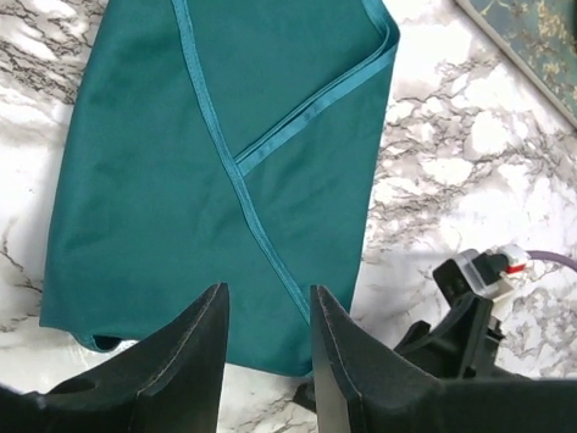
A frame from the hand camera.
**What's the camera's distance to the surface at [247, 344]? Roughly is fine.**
31 cm

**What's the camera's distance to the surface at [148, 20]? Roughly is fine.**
27 cm

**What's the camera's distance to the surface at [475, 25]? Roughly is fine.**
46 cm

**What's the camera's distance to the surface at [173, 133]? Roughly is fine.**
28 cm

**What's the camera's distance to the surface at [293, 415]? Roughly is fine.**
35 cm

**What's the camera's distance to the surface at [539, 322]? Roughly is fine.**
57 cm

